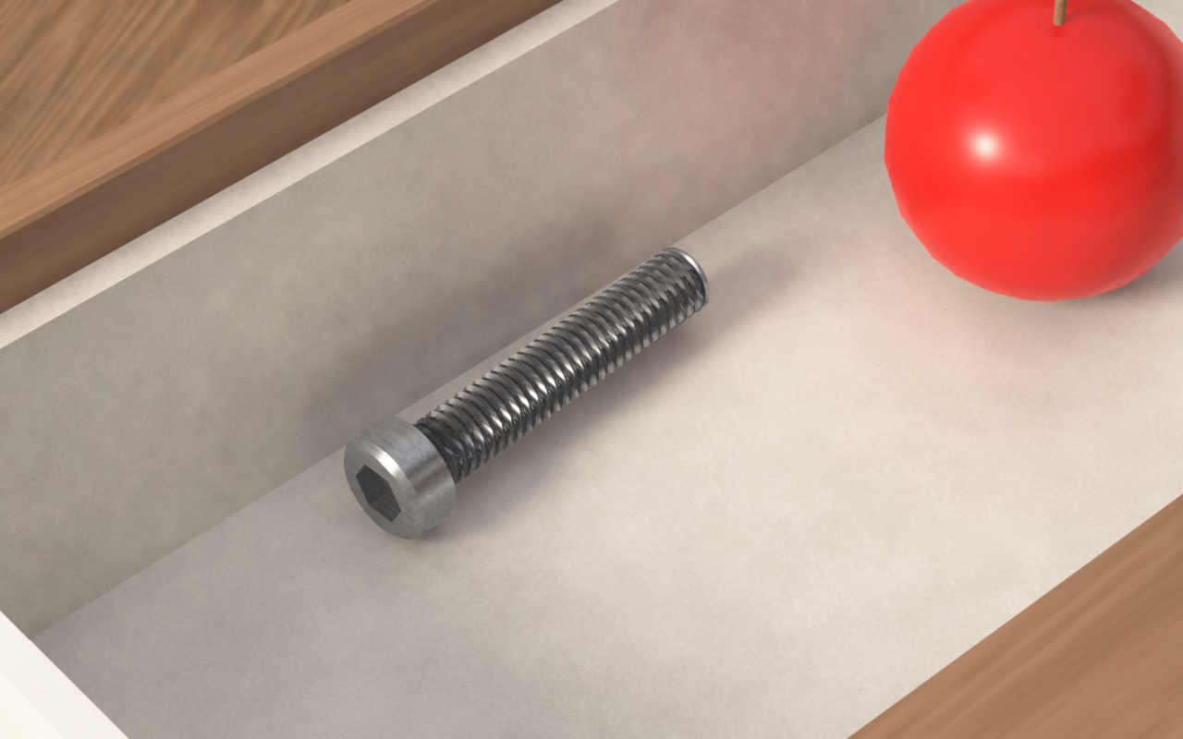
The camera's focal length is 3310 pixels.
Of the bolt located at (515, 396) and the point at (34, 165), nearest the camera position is the bolt located at (515, 396).
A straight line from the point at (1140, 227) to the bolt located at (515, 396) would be 13.9 cm long.
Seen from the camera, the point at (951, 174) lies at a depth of 70.8 cm.
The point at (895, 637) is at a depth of 67.5 cm.
